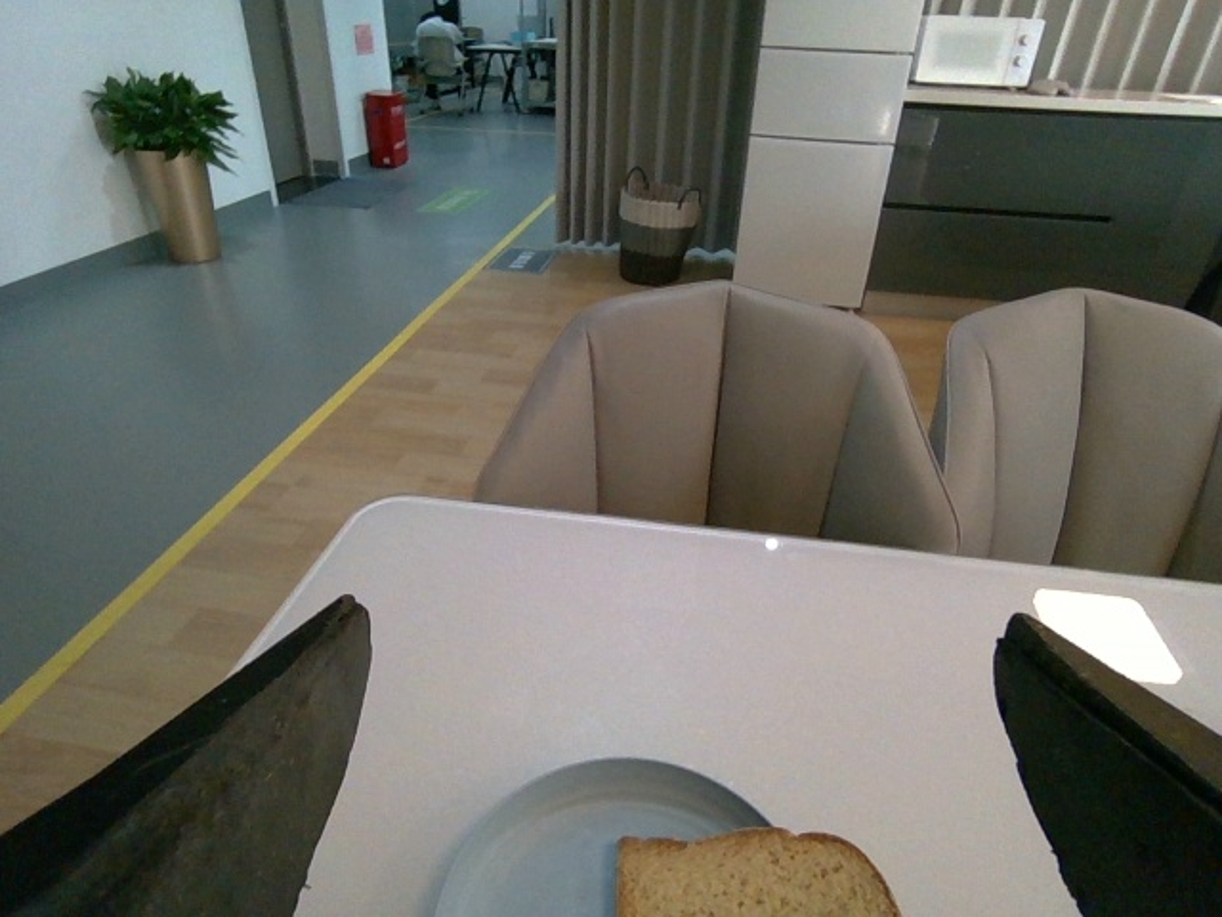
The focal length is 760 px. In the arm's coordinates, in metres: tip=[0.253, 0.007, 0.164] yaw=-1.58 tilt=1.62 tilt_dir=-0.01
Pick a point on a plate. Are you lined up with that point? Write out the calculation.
Plate: pixel (537, 841)
Where the gripper would land if it went straight down: below the picture
Offset right in the picture ≈ -0.041 m
Offset up in the picture ≈ 0.213 m
Picture right, in the arm's axes = (cos(yaw), sin(yaw)) = (cos(-1.58), sin(-1.58)) = (-0.009, -1.000)
Picture up, in the arm's axes = (-sin(yaw), cos(yaw)) = (1.000, -0.009)
Move = offset right × picture right + offset up × picture up = -0.041 × (-0.009, -1.000) + 0.213 × (1.000, -0.009) = (0.213, 0.039) m
Goal = tip + move = (0.253, 0.007) + (0.213, 0.039) = (0.466, 0.046) m
Distance to move = √(0.213² + 0.039²) = 0.217 m
Lined up (within 0.02 m)? 0.217 ≥ 0.02, so no
